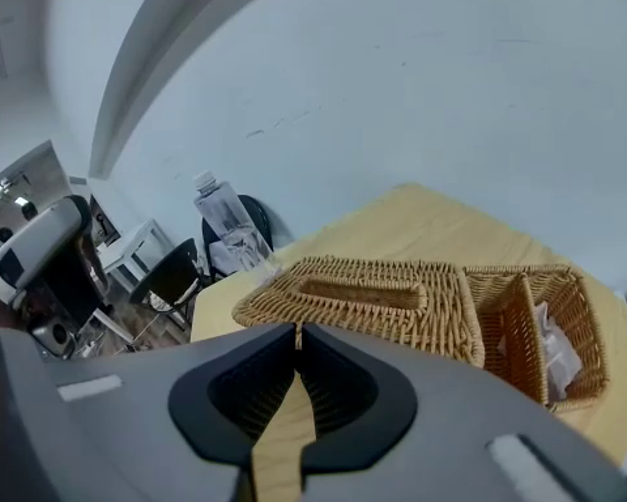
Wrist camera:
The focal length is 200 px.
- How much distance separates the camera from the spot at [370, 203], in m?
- roughly 0.461 m
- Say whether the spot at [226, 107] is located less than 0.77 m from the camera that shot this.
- yes
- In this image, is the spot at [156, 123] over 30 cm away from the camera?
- yes
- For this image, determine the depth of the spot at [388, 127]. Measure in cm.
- roughly 39.0 cm
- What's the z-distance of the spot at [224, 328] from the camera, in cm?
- roughly 33.9 cm
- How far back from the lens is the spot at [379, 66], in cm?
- roughly 30.2 cm
